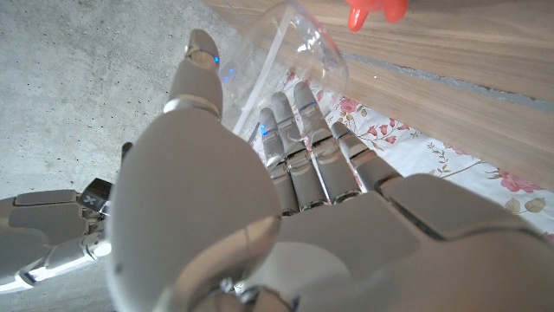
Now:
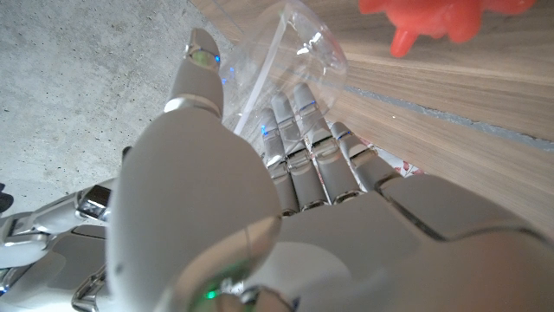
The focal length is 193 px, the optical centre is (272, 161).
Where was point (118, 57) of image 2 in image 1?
[93, 38]
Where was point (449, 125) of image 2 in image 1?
[422, 81]
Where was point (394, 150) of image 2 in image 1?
[380, 108]
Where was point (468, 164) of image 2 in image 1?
[443, 116]
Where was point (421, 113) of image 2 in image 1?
[398, 71]
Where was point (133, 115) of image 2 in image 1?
[121, 98]
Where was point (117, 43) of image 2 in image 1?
[89, 22]
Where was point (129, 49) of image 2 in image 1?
[103, 28]
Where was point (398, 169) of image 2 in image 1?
[385, 128]
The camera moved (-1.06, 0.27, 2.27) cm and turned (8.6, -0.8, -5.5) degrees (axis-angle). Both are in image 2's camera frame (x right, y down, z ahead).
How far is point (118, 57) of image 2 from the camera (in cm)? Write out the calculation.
In image 1: (93, 38)
Lens distortion: small, but non-square pixels can throw off triangulation
Depth by eye ≈ 57.1 cm
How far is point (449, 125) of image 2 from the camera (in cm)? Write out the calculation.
In image 1: (422, 81)
Lens distortion: small, but non-square pixels can throw off triangulation
Depth by eye ≈ 22.9 cm
